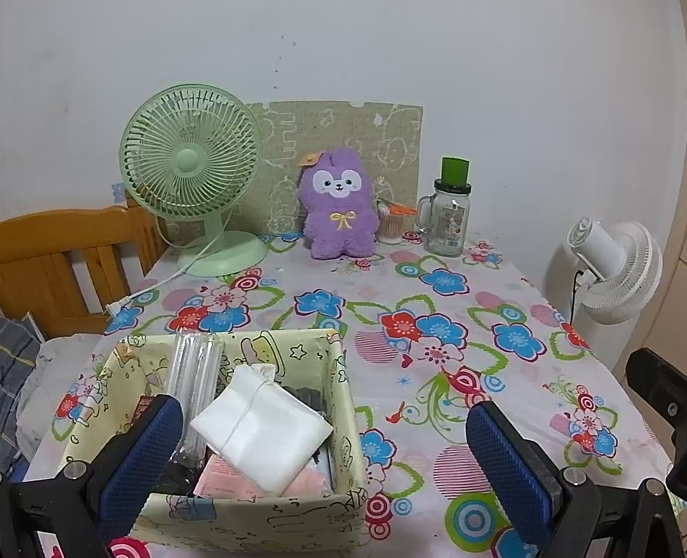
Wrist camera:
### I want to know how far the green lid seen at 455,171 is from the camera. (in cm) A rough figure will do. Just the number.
59

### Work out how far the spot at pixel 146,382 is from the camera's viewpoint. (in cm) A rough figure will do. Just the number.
27

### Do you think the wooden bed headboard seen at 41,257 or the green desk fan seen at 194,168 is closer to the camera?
green desk fan

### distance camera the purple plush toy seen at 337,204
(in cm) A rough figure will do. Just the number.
61

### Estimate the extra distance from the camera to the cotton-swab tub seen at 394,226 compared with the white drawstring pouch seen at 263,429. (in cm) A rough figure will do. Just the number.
46

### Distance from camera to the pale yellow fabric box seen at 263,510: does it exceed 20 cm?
No.

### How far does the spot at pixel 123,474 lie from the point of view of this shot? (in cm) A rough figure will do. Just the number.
6

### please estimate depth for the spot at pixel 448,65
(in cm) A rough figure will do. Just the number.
61

